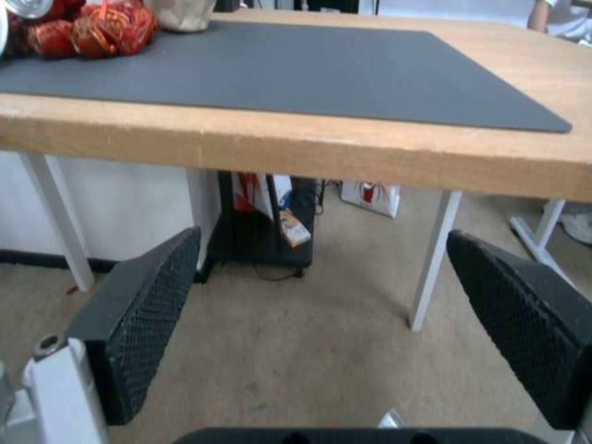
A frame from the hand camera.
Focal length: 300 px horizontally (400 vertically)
point [253, 329] vs point [191, 145] farther ... point [253, 329]
distance from camera to point [242, 71] ... 30.4 centimetres
measured depth of point [531, 301] ... 8.0 centimetres
farther from viewpoint point [450, 333] vs point [502, 63] ... point [450, 333]
viewer distance to point [134, 132] ... 19.7 centimetres
point [450, 333]–point [134, 132] distance ... 110.3 centimetres
